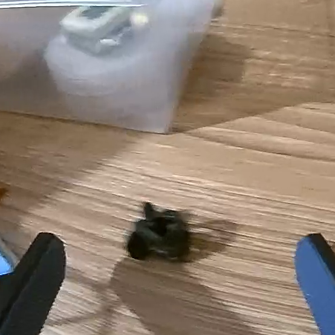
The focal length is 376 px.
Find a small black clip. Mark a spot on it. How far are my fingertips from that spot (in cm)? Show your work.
Where the fingertips would meet: pixel (181, 249), depth ≈ 12.9 cm
Small black clip: pixel (158, 233), depth ≈ 12.6 cm
Ahead = object depth - fingertip depth = 12.6 - 12.9 = -0.3 cm
Right of the fingertips ≈ -0.8 cm
Down from the fingertips ≈ -0.6 cm
Straight-line distance = √(ahead² + right² + down²) = √((-0.3)² + (-0.8)² + (-0.6)²) = 1.0 cm
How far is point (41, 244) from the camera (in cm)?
9.8
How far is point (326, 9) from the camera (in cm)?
22.9
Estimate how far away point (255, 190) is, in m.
0.148
